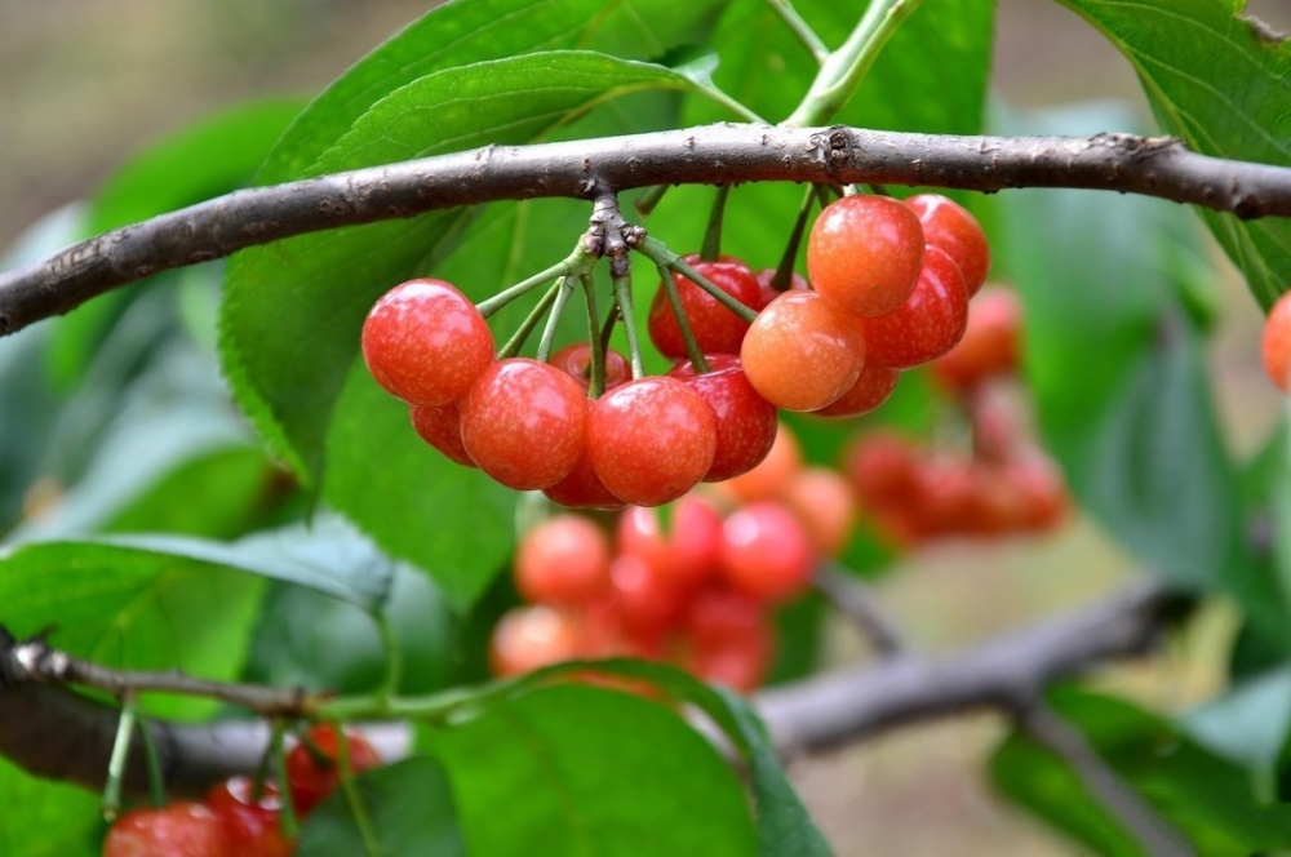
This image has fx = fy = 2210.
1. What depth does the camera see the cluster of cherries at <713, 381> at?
Estimated at 12.0 inches.
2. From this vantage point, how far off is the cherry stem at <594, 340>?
Approximately 11.9 inches.
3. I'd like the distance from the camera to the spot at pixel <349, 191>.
Depth: 11.6 inches.
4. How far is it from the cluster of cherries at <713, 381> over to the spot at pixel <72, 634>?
They're about 5.6 inches apart.
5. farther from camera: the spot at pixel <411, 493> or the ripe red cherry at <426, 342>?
I'd go with the spot at pixel <411, 493>.
